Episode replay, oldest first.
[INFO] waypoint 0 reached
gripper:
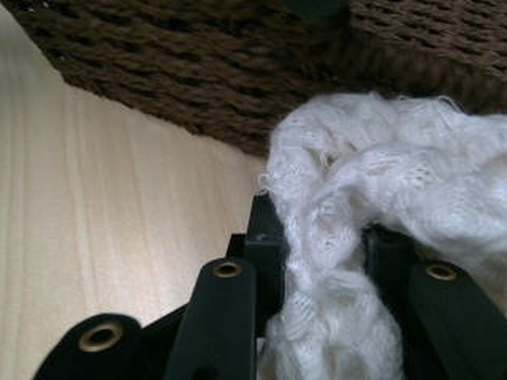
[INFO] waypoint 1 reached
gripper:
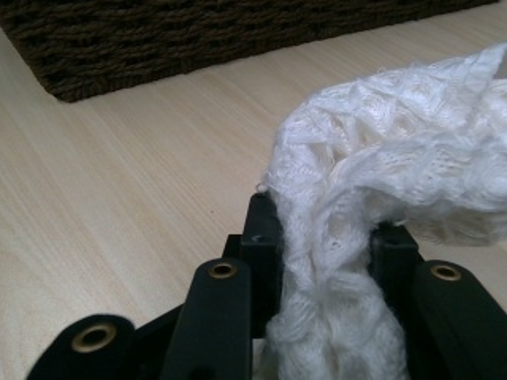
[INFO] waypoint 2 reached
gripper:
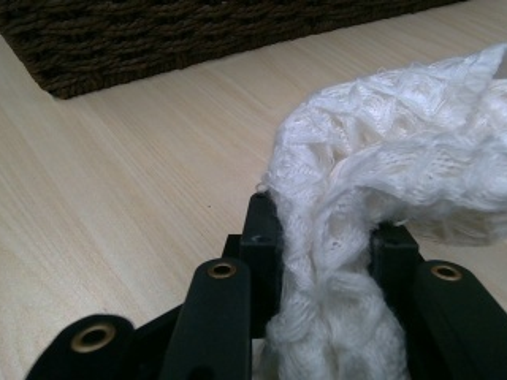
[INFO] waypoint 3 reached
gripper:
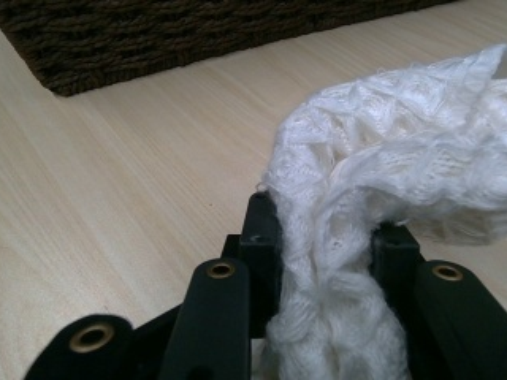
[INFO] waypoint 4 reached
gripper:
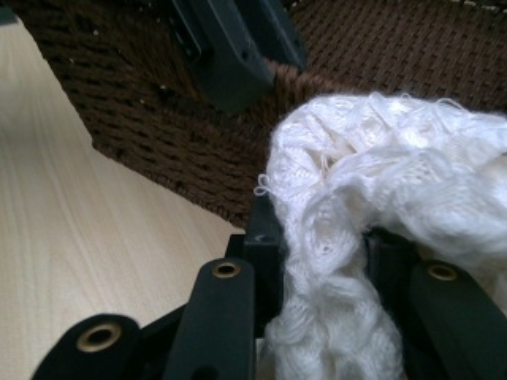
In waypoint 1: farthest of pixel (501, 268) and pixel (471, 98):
pixel (501, 268)
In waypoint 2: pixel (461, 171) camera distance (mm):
72
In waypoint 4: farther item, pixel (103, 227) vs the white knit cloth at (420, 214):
pixel (103, 227)
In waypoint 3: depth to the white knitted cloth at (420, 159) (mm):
76
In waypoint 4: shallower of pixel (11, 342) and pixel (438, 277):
pixel (438, 277)
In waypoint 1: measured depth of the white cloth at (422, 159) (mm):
74
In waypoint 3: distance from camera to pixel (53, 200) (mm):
184
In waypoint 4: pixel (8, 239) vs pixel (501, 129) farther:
pixel (8, 239)
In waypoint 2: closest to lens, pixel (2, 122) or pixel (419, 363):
pixel (419, 363)
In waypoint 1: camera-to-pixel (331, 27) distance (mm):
258
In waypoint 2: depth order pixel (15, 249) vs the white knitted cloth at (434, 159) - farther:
pixel (15, 249)
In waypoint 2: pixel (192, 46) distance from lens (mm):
236
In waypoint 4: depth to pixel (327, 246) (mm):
76
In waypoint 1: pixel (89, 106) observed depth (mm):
228
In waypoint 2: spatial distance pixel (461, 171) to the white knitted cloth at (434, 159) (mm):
6
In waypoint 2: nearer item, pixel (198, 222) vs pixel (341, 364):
pixel (341, 364)
